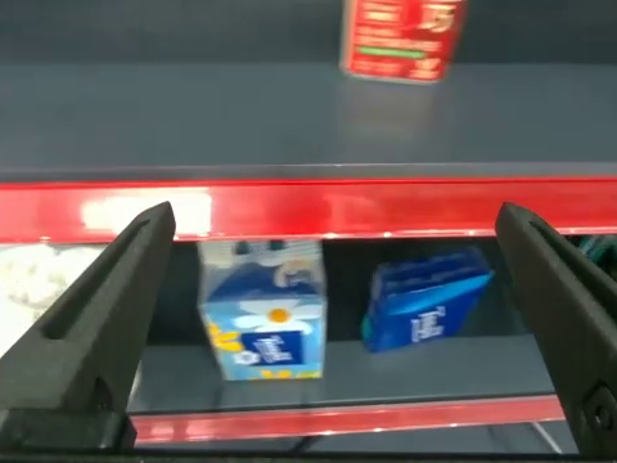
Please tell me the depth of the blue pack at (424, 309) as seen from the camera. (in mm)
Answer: 518 millimetres
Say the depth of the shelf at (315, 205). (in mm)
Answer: 268 millimetres
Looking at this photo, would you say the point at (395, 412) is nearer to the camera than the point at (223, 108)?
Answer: No
